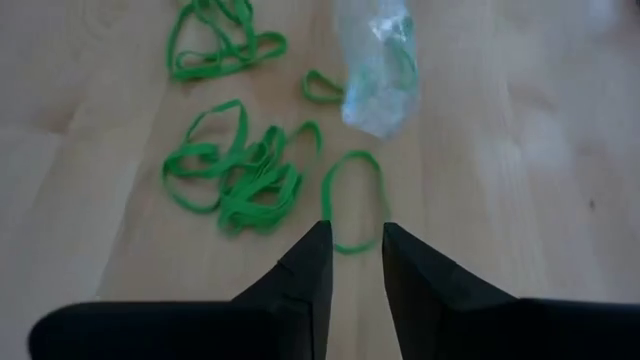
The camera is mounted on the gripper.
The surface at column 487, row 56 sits 11.2 inches from the camera.
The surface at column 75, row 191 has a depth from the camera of 6.6 inches.
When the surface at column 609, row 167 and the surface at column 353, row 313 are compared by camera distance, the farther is the surface at column 609, row 167.
